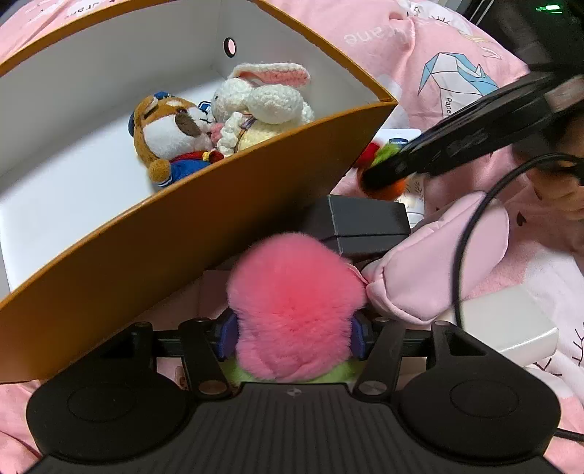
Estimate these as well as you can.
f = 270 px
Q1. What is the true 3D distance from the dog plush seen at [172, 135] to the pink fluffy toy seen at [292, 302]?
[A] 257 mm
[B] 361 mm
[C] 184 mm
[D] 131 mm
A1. [D] 131 mm

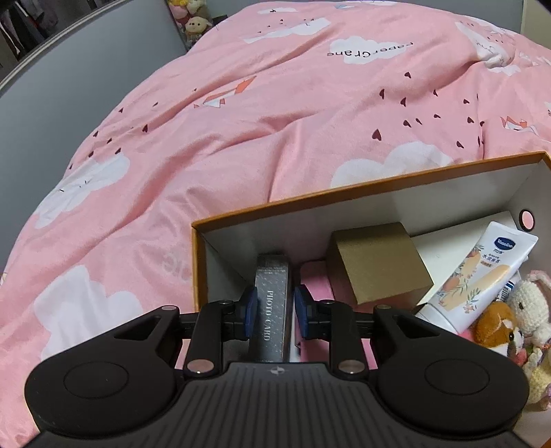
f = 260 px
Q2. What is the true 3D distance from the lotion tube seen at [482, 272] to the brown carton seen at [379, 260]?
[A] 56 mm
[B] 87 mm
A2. [B] 87 mm

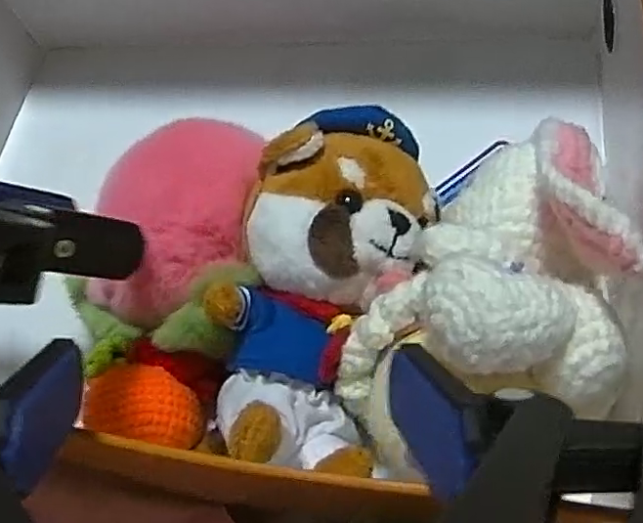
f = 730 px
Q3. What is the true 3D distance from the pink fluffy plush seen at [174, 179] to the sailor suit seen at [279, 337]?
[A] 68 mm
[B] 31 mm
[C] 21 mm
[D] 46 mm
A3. [A] 68 mm

